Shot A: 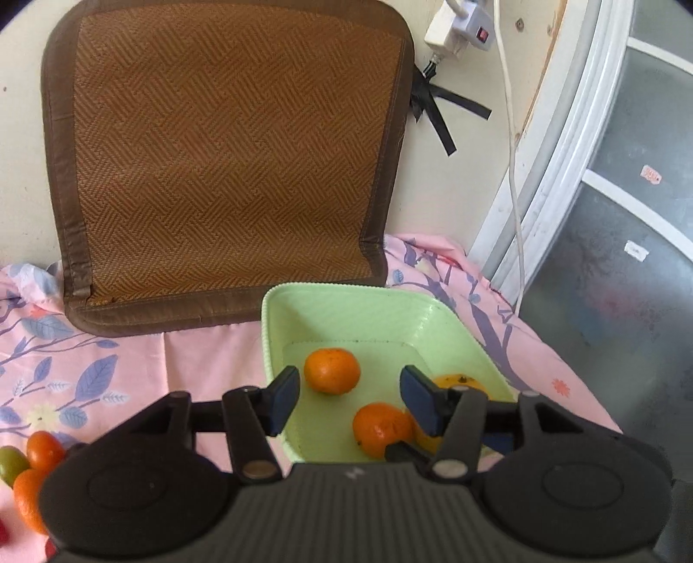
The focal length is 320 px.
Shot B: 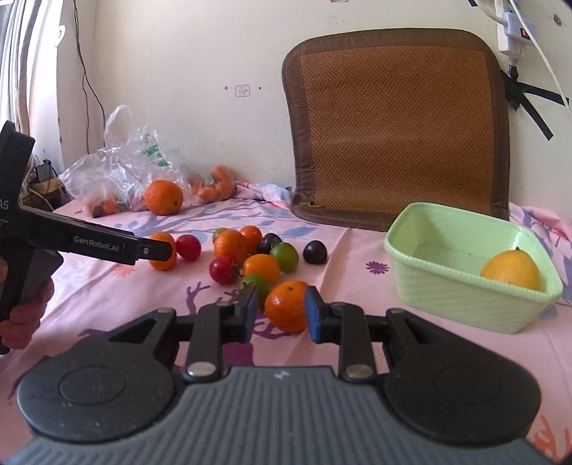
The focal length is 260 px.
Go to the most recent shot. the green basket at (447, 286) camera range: 16.7 cm
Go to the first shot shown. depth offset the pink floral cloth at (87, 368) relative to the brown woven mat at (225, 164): -8.5 cm
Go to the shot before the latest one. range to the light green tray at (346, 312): 28.6 cm
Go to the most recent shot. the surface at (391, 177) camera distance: 40.9 cm
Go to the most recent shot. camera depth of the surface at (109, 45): 54.0 cm
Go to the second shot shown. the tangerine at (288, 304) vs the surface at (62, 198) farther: the surface at (62, 198)
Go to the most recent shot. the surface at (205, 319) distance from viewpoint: 8.2 cm
